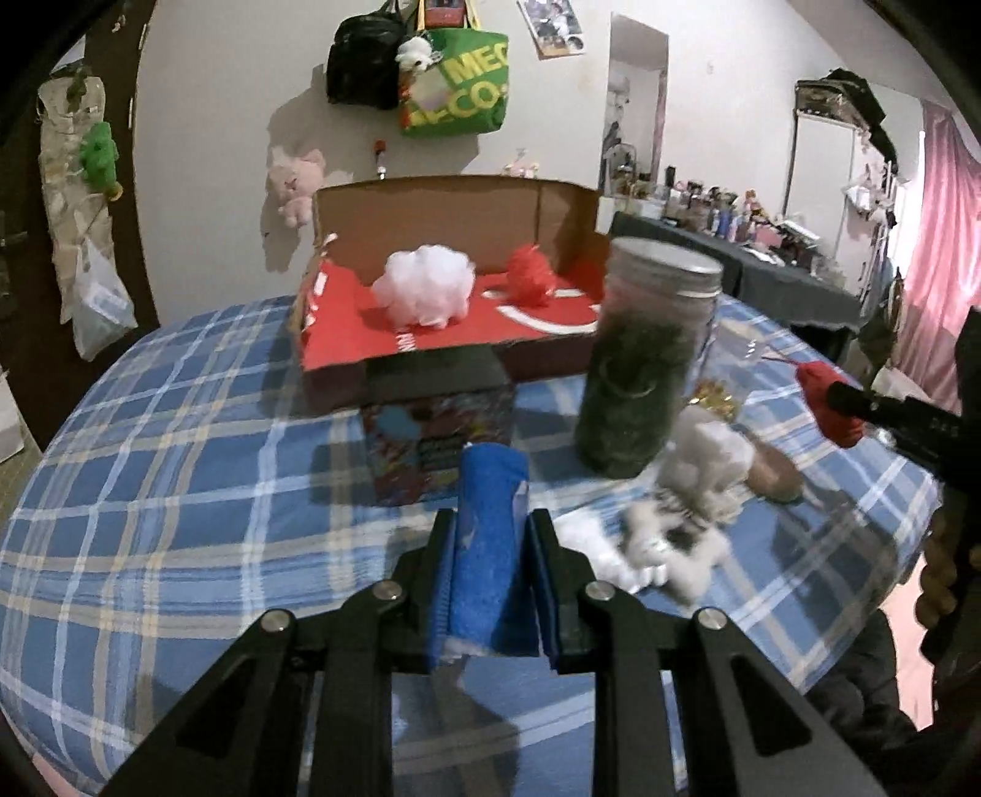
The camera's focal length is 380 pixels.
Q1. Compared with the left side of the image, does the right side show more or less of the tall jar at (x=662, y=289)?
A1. More.

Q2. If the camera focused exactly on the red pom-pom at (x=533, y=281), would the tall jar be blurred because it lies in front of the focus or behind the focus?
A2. In front of the focus.

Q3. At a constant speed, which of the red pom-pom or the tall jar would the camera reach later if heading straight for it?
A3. The red pom-pom.

